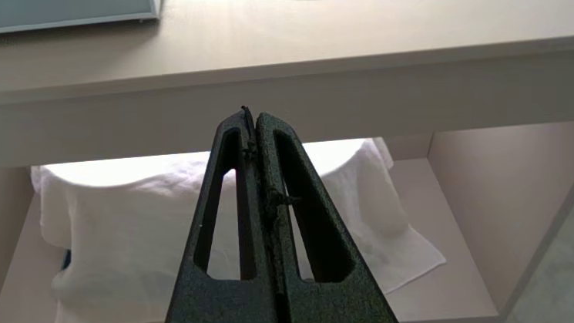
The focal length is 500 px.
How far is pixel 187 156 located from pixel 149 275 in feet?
0.721

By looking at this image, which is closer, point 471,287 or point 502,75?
point 502,75

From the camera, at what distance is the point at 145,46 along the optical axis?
0.459m

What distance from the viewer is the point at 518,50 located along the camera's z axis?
46.3 centimetres

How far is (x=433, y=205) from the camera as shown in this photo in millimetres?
972

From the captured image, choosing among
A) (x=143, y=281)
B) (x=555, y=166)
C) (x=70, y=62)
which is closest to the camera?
(x=70, y=62)

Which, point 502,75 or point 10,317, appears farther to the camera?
point 10,317

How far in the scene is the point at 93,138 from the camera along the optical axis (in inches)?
18.52

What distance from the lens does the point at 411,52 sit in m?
0.448

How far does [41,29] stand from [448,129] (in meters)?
0.426

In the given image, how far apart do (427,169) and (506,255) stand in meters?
0.274

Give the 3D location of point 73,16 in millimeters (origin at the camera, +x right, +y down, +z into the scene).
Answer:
(-206, -140, 457)

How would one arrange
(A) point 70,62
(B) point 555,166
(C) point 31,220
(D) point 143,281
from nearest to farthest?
(A) point 70,62
(B) point 555,166
(D) point 143,281
(C) point 31,220

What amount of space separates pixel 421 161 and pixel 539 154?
362mm

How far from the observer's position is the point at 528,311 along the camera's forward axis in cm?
128.1

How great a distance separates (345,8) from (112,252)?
0.500 metres

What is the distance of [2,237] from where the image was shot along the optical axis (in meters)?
0.841

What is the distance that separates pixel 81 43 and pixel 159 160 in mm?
261

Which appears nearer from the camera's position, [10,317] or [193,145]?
[193,145]

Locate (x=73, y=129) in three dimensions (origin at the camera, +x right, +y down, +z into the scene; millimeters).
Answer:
(-206, -31, 459)

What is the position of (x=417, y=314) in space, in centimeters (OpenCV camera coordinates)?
(20.2, 24.2, 83.1)

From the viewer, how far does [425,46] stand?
45.1 cm

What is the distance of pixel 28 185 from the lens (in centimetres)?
95.3
